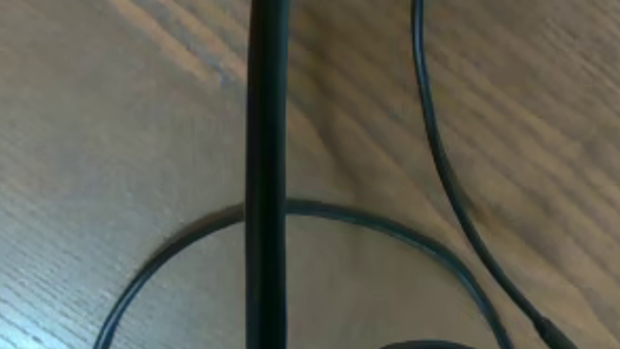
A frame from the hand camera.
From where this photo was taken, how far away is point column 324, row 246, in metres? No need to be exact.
0.30 m

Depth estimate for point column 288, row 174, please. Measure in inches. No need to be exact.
12 in

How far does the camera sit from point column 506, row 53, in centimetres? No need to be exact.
31 cm

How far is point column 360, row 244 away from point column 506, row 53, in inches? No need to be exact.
4 in

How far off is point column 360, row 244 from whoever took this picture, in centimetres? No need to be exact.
30 cm

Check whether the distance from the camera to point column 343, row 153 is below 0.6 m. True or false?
true

